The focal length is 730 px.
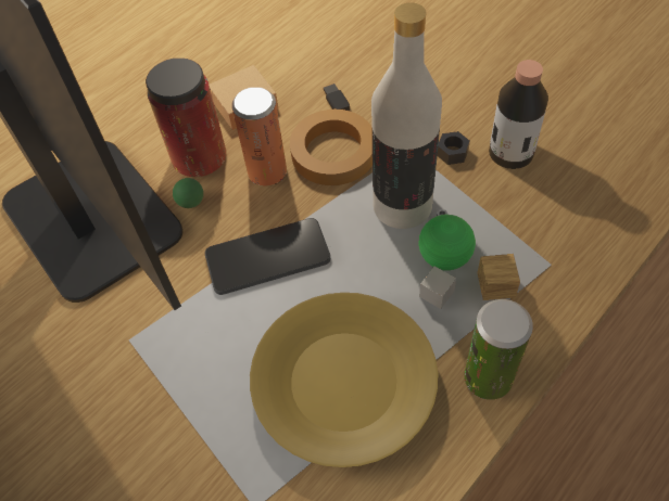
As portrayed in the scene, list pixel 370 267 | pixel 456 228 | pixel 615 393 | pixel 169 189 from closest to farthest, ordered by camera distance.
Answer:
pixel 456 228, pixel 370 267, pixel 169 189, pixel 615 393

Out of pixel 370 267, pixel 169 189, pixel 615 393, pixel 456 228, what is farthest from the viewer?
pixel 615 393

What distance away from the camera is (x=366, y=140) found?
980 millimetres

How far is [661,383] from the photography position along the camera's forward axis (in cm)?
177.2

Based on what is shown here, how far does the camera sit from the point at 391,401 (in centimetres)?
79.4

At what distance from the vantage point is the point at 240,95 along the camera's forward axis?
34.79 inches

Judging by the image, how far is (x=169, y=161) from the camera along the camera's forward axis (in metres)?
1.01

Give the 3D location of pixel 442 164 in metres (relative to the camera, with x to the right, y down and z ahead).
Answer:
(0.145, -0.115, 0.981)

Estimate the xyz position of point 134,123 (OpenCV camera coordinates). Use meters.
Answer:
(-0.288, -0.183, 1.054)

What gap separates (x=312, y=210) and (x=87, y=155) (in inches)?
16.13

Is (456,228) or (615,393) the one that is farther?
(615,393)

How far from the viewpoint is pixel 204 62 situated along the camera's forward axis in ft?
3.67

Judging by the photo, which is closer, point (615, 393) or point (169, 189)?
point (169, 189)

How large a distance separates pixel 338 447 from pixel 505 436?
177 mm

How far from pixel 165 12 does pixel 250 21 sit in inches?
5.64

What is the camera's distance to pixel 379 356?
0.82 meters

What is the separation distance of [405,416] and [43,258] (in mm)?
491

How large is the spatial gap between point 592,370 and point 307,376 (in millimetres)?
1197

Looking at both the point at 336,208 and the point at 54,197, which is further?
the point at 336,208

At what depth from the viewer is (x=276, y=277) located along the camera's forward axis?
88.7 centimetres

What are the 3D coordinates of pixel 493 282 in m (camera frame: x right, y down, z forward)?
(0.180, 0.036, 0.830)

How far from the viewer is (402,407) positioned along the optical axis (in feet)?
2.57

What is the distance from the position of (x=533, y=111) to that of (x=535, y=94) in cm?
2.0
